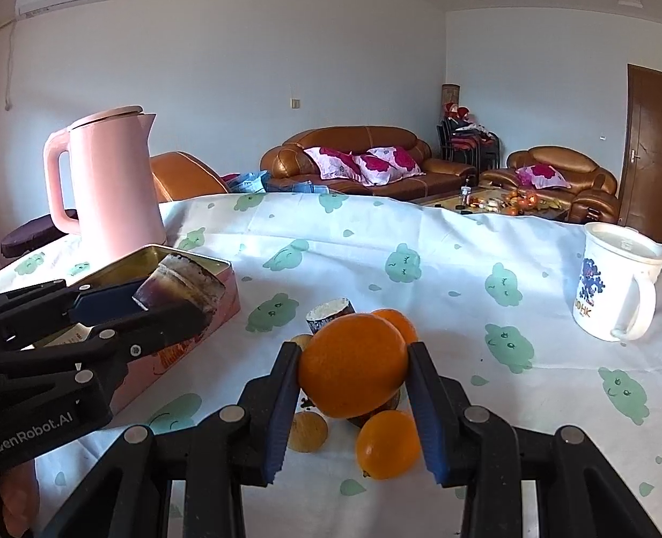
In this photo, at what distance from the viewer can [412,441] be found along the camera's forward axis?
15.0 centimetres

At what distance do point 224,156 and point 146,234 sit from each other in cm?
235.7

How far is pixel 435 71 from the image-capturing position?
3.758m

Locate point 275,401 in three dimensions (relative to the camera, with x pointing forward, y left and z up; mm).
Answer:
(85, 16, -37)

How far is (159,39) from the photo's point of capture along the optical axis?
1807 millimetres

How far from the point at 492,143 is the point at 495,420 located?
4.276m

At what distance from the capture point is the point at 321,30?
103.51 inches

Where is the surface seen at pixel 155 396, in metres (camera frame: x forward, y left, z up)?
(0.209, 0.133, -0.095)

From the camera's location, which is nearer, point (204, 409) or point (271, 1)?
point (204, 409)

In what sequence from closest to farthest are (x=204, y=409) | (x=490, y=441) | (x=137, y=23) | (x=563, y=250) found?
1. (x=490, y=441)
2. (x=204, y=409)
3. (x=563, y=250)
4. (x=137, y=23)

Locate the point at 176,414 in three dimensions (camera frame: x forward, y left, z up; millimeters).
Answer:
(194, 108, -100)

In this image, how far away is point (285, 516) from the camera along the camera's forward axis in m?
0.133

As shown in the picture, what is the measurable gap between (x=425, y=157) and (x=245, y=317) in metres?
3.578

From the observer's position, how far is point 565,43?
8.157 feet

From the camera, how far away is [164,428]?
0.182 m

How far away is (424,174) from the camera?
3.080 m

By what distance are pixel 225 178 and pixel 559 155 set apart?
3365mm

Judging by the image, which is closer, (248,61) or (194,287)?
(194,287)

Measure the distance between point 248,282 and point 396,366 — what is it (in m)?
0.295

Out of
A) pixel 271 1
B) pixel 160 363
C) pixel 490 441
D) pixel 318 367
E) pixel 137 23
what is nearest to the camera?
pixel 490 441

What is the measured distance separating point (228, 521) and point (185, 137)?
2712mm

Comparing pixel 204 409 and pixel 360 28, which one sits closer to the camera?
pixel 204 409

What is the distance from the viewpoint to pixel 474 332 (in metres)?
0.268
